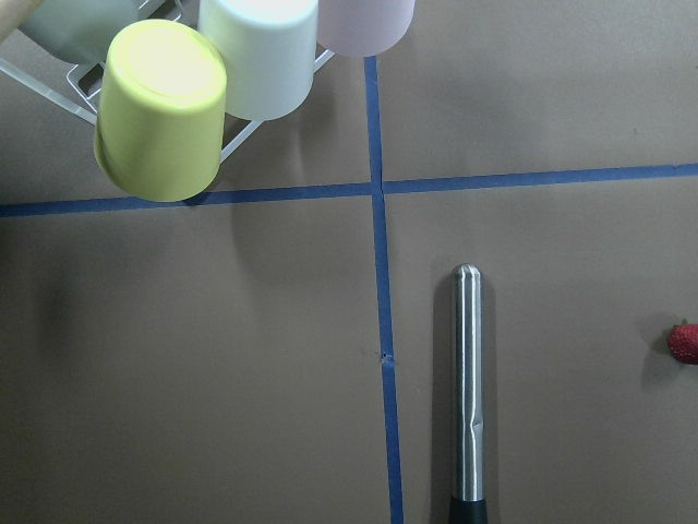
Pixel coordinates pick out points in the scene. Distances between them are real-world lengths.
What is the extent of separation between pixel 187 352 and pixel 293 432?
0.104m

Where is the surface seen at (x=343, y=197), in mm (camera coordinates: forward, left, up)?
(399, 5, 53)

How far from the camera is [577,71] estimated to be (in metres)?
0.399

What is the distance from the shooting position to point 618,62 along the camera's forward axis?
0.398m

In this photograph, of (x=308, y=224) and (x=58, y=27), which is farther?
(x=308, y=224)

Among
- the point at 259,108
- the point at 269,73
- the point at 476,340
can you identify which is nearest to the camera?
the point at 269,73

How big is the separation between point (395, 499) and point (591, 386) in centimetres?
17.4

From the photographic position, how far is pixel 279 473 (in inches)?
15.45

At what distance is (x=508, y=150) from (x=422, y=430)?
8.99 inches

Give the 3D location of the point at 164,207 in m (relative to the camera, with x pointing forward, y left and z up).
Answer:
(0.400, 0.146, 0.045)

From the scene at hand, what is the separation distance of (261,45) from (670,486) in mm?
426

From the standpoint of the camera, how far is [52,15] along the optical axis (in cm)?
28.7

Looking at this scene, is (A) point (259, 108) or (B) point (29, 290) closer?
(A) point (259, 108)

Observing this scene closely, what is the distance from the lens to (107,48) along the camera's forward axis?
12.84 inches

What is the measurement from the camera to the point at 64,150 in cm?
40.3

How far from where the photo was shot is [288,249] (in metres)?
0.398

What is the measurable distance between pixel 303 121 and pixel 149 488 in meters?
0.310

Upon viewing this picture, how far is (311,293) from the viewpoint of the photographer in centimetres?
39.7

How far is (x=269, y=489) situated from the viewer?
392 mm

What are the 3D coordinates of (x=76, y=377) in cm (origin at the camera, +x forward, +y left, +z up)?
(39.7, 21.4, -8.8)

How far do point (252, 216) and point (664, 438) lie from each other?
362 mm

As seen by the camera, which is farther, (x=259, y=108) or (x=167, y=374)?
(x=167, y=374)

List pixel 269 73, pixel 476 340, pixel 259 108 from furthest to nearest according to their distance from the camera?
pixel 476 340 → pixel 259 108 → pixel 269 73
